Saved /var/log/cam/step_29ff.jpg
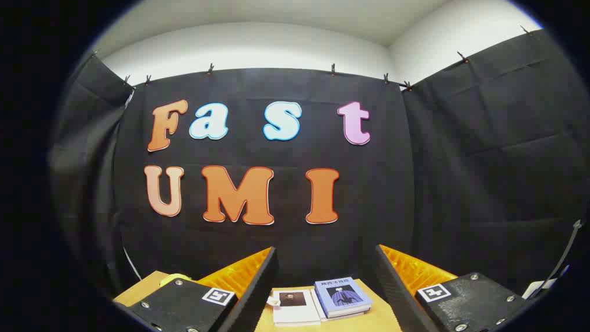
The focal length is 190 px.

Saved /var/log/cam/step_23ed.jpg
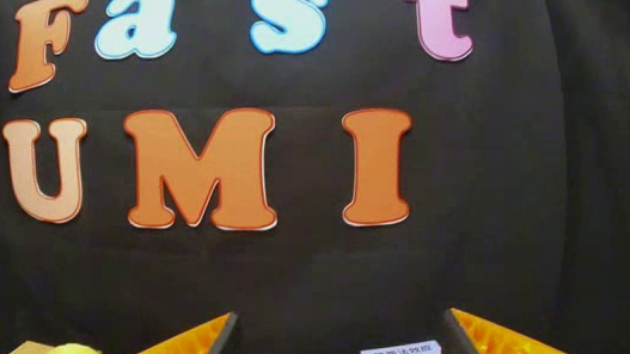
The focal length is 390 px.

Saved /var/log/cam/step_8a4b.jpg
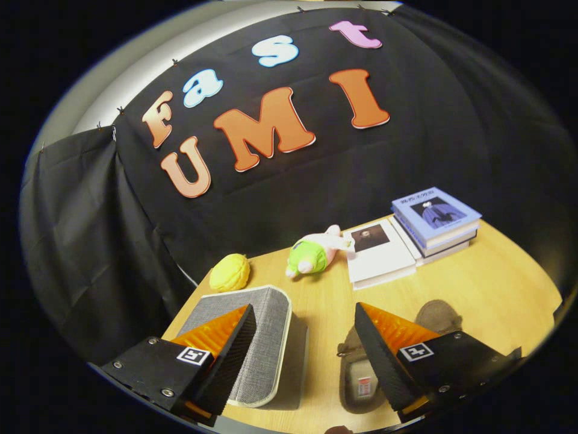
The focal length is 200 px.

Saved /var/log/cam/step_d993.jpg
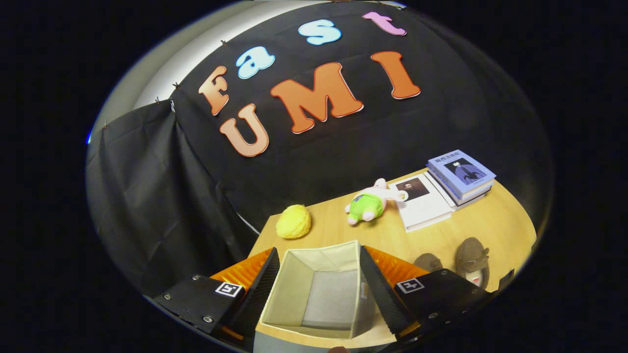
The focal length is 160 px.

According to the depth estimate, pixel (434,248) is 31.0 cm from the camera.
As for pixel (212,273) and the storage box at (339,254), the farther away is pixel (212,273).
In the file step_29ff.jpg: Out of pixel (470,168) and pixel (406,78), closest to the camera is pixel (470,168).
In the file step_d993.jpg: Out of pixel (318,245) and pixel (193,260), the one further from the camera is pixel (193,260).
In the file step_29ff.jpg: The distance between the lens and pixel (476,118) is 61.5 cm.
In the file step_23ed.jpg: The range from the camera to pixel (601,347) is 72.0 cm.
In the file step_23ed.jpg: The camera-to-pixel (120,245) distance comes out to 84.7 cm.
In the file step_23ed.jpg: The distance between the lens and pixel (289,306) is 87.8 cm.
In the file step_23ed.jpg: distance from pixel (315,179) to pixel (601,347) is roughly 90.9 cm
